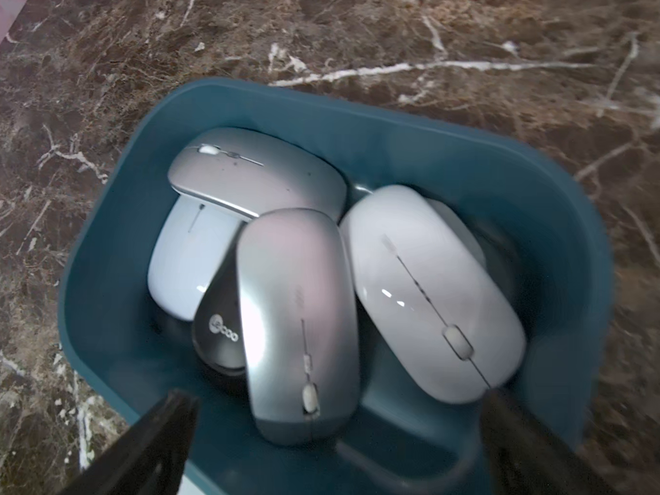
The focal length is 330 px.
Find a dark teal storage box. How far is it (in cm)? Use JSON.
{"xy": [485, 173], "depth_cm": 14.7}
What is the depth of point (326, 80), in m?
0.252
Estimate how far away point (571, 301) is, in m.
0.122
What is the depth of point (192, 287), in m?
0.209
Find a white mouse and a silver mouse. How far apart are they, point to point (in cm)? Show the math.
White mouse: at (440, 311), depth ≈ 15.2 cm
Silver mouse: at (294, 272), depth ≈ 16.0 cm
Offset across the image ≈ 7.0 cm
Depth offset = 16.0 − 15.2 = 0.8 cm
Distance = √(offset across the image² + depth offset²) = √(7.0² + 0.8²) = 7.0 cm
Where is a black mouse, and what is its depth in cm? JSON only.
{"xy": [217, 321], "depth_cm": 18.6}
